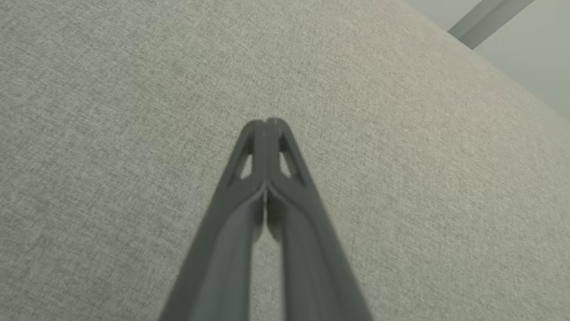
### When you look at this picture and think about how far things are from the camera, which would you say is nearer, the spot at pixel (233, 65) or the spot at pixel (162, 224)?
Of the spot at pixel (233, 65) and the spot at pixel (162, 224), the camera is closer to the spot at pixel (162, 224).

